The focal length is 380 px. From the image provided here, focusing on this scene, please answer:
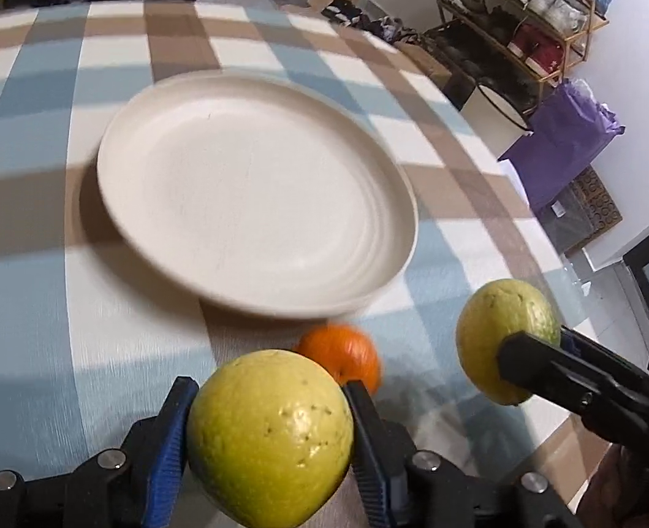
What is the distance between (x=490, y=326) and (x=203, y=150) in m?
0.198

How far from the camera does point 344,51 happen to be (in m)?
0.438

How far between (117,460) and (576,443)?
1.122 feet

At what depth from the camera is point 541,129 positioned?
1208mm

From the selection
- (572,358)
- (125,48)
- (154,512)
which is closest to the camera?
(154,512)

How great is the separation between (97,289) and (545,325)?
8.07 inches

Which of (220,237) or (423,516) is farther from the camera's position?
(220,237)

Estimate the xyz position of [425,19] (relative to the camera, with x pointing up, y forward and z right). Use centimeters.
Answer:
(148.3, 189.5, 66.7)

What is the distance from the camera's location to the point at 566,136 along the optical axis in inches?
44.35

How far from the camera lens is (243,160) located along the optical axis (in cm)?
24.2

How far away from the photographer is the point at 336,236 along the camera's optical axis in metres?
0.240

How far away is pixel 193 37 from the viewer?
0.327 metres

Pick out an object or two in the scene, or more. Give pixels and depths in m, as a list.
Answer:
- shoe rack (518, 10): 1.205 m
- orange (340, 357): 0.160 m
- yellow-green guava (270, 444): 0.079 m
- empty white plate (254, 194): 0.230 m

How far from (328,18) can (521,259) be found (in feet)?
6.529

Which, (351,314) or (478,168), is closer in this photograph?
(351,314)

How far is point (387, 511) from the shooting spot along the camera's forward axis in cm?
6.4

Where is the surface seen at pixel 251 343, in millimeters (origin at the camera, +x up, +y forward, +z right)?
(-39, 182, -36)

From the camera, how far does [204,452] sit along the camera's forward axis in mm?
81
